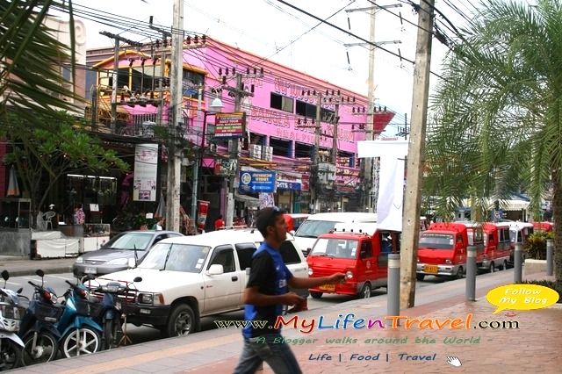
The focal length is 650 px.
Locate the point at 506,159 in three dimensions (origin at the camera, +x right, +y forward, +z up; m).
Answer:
(4.06, 11.63, 0.50)

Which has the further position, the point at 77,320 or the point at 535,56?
the point at 535,56

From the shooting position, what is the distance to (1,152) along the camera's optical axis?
26391 millimetres

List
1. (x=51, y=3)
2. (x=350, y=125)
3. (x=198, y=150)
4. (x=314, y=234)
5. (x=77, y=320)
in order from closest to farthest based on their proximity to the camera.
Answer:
1. (x=51, y=3)
2. (x=77, y=320)
3. (x=314, y=234)
4. (x=198, y=150)
5. (x=350, y=125)

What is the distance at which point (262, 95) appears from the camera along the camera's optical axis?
41625mm

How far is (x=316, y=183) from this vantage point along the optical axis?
4069cm

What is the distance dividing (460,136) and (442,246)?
35.3 feet

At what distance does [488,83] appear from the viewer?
38.1 feet

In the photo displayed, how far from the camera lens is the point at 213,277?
425 inches

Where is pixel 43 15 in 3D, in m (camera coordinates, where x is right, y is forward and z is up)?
(-0.81, 2.20, 0.59)

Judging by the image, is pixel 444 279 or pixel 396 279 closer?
pixel 396 279

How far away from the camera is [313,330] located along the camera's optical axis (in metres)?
9.97

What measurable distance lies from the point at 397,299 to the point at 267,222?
6064mm

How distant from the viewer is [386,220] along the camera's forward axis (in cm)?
1388

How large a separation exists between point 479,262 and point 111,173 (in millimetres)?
17408

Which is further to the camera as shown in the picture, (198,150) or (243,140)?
(243,140)

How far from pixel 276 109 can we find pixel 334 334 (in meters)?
34.3

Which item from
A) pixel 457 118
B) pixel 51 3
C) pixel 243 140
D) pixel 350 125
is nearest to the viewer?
pixel 51 3

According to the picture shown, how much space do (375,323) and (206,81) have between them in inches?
1133

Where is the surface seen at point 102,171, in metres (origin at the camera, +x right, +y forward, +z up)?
(-8.29, 29.92, 0.71)

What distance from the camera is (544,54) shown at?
11.2m

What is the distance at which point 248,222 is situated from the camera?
1549 inches

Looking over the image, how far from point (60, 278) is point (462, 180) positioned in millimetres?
12041
